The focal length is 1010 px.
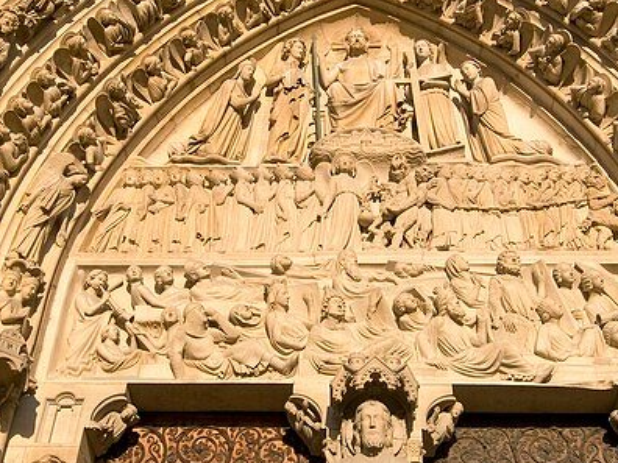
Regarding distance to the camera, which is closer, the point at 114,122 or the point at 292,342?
the point at 292,342

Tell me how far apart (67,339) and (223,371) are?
0.97 meters

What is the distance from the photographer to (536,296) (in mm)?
5827

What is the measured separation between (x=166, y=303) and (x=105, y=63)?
1.83 m

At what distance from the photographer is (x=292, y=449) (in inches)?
219

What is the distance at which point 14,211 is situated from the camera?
5.96 meters

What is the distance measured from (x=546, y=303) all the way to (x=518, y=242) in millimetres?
533

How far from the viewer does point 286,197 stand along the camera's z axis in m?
6.47

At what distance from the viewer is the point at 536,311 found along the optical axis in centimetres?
575

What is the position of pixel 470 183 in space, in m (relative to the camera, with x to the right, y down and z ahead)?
(1.04, -0.31, 6.52)

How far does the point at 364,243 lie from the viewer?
6.17m

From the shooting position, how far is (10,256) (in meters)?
5.70

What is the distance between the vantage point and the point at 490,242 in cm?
618

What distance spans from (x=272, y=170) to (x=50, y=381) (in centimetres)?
201

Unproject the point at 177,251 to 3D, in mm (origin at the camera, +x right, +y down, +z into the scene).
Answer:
(-812, 127, 6232)

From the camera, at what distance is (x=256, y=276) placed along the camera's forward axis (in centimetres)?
599

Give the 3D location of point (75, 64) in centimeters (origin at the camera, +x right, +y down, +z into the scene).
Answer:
(-151, -108, 658)

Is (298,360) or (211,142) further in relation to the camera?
(211,142)

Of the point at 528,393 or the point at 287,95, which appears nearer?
the point at 528,393

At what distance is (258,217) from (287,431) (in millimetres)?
1431

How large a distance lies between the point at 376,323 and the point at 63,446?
6.01 feet
